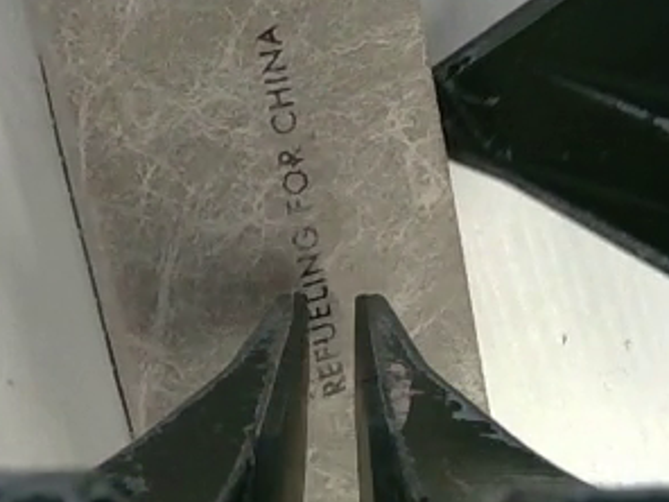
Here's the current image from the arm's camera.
Depth reading at point (166, 326) (centimeters)? Roughly is fine. Tell me briefly.
Maybe 15 centimeters.

Which has the larger distance to the camera, point (127, 240) or point (561, 387)? Tell me briefly.
Point (561, 387), by depth.

quick q: point (523, 480) farther from cam than point (530, 209)?
no

distance camera point (64, 464)
Measure in centimeters. Roughly is fine. Answer in a sentence.
It's 18 centimeters away.

At what distance from the camera does point (272, 399) appear (centimeters)? Roughly is fine. Answer in a sentence.
I'd estimate 10 centimeters.

